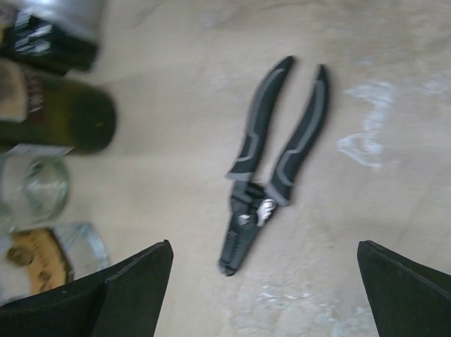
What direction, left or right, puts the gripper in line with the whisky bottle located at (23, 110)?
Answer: left
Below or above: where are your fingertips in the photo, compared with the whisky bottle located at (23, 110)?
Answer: below
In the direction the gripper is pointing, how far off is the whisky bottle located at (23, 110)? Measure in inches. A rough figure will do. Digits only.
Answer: 5
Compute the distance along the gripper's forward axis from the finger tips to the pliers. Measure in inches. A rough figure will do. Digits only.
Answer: 3
